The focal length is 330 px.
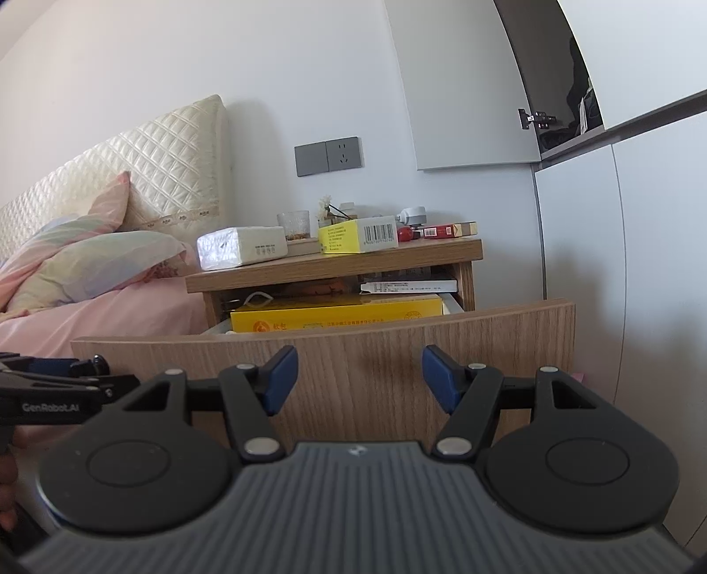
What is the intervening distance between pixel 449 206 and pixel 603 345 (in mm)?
503

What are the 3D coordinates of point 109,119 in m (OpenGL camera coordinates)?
(-0.906, 0.561, -0.829)

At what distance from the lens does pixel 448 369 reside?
0.10 m

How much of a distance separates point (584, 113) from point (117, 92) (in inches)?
57.29

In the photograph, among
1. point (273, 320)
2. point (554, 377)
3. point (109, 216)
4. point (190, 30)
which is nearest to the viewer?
point (554, 377)

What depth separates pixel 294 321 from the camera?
1.296 feet

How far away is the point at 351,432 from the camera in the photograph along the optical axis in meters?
0.16

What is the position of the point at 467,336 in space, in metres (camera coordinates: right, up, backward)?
(0.050, -0.029, -0.145)

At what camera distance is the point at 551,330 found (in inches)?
5.47

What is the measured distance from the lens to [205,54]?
31.01 inches

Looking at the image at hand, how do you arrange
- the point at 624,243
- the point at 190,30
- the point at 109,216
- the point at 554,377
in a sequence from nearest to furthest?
the point at 554,377 < the point at 624,243 < the point at 109,216 < the point at 190,30

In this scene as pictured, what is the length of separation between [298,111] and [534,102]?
648 mm

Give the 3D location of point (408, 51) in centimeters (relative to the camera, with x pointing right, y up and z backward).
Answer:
(13.3, 60.4, -73.2)

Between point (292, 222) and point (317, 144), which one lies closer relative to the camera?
point (292, 222)

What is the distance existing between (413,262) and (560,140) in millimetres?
612

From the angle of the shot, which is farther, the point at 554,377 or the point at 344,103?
the point at 344,103

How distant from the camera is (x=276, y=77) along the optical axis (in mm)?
790

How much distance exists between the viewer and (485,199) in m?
0.79

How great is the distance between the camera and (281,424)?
165 mm

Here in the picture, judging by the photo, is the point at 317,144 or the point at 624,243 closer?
the point at 624,243

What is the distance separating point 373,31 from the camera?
0.75m

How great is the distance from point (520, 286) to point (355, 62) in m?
0.76

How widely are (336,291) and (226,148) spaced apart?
1.875ft
